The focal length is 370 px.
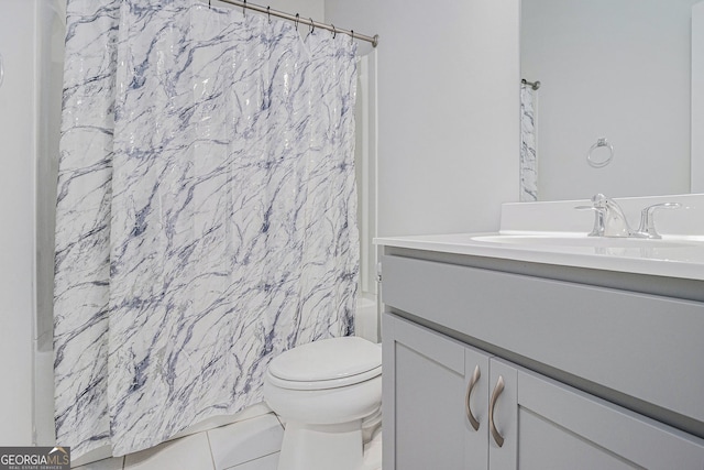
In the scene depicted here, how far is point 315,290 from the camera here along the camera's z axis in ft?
5.77

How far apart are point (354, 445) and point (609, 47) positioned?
1.51 m

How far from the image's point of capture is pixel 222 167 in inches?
61.1

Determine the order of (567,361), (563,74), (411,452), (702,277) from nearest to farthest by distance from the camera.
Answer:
(702,277)
(567,361)
(411,452)
(563,74)

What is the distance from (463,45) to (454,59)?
6 centimetres

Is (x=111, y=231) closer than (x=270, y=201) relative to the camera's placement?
Yes

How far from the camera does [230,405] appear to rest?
159 cm

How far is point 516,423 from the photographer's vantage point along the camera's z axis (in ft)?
2.05

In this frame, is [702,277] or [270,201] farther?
[270,201]

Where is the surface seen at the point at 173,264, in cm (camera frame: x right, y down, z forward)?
(-71, 12, 146)

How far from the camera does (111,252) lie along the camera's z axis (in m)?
1.33

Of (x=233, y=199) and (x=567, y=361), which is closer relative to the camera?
(x=567, y=361)

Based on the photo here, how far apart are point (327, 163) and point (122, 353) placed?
1.14 meters

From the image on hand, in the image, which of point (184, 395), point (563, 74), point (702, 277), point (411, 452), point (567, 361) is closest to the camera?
point (702, 277)

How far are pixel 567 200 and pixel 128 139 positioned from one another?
1.51m

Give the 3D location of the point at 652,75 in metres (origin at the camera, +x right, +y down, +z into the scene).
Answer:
(0.79, -0.42, 0.97)

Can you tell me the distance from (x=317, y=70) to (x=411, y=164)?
651mm

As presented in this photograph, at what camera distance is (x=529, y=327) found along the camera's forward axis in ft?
2.00

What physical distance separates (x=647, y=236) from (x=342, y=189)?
1226 millimetres

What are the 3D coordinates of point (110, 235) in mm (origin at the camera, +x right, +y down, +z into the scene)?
(-885, 0, 1353)

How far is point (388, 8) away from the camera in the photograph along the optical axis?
177 cm

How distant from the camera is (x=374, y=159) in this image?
1.92 meters

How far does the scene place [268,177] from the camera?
1.66 meters
